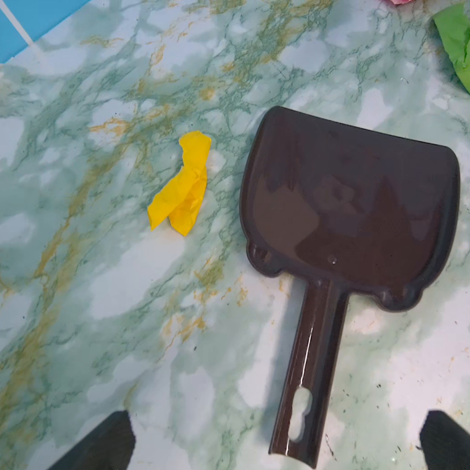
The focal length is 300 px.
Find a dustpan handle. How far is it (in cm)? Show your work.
Position in the image: (324, 306)
Endpoints: (288, 367), (332, 376)
Apparent span = sqrt((332 - 288)^2 + (376 - 367)^2) = 45 px
Physical span: about 2.9 cm
Distance = focal length * physical span / apparent span = 300 * 2.9 / 45 = 19.3 cm
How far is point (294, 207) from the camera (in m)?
0.242
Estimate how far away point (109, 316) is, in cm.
22.0
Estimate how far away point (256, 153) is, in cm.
25.3
